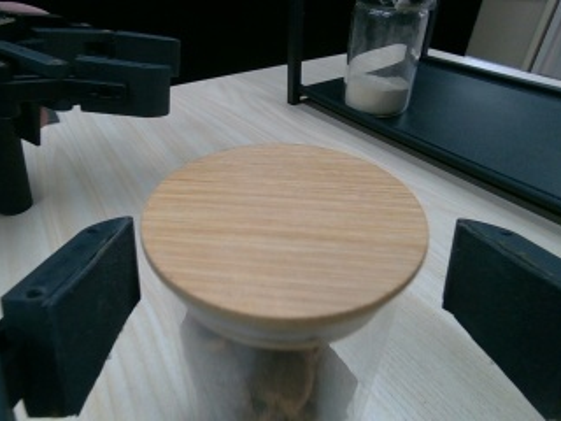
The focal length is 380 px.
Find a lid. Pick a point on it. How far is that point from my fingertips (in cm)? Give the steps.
Where the fingertips would meet: at (285, 233), depth ≈ 11.2 cm
Lid: at (283, 232), depth ≈ 8.5 cm
Forward = object depth − fingertip depth = 8.5 − 11.2 = -2.7 cm
Right of the fingertips ≈ -0.3 cm
Down from the fingertips ≈ -0.2 cm
Straight-line distance = √(forward² + right² + down²) = √((-2.7)² + (-0.3)² + (-0.2)²) = 2.7 cm
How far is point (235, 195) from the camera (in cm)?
9.7
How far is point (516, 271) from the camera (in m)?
0.08
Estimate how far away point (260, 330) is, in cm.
7.0
